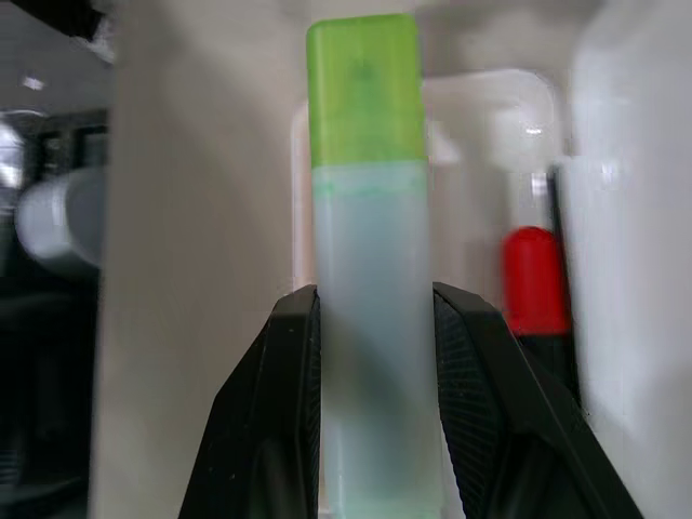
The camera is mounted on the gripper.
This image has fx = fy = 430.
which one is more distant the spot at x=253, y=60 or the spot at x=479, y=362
the spot at x=253, y=60
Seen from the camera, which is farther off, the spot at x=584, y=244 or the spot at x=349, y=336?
the spot at x=584, y=244
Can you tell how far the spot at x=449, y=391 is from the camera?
0.078 meters
